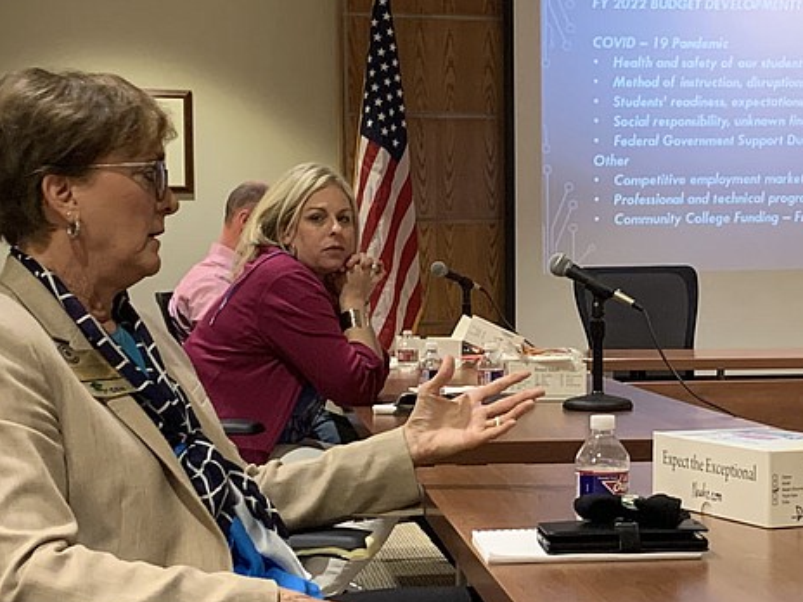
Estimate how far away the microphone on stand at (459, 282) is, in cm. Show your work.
Opposite edges: (433, 262), (472, 314)
Real size: about 17.7 cm
Apparent size = sqrt((472 - 433)^2 + (314 - 262)^2) = 65 px
Focal length: about 1570 px
Depth = focal length * real size / apparent size = 1570 * 17.7 / 65 = 427.5 cm
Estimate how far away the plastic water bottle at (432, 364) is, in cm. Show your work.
Opposite edges: (428, 338), (419, 384)
Real size: about 13.5 cm
Apparent size = sqrt((428 - 419)^2 + (384 - 338)^2) = 47 px
Depth = focal length * real size / apparent size = 1570 * 13.5 / 47 = 451.0 cm
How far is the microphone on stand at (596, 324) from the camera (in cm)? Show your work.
Opposite edges: (564, 254), (581, 413)
Real size: about 32.9 cm
Apparent size = sqrt((581 - 564)^2 + (413 - 254)^2) = 160 px
Depth = focal length * real size / apparent size = 1570 * 32.9 / 160 = 322.8 cm
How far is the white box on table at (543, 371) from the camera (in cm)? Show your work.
Opposite edges: (507, 372), (586, 362)
Real size: about 17.8 cm
Apparent size = sqrt((586 - 507)^2 + (372 - 362)^2) = 80 px
Depth = focal length * real size / apparent size = 1570 * 17.8 / 80 = 349.3 cm
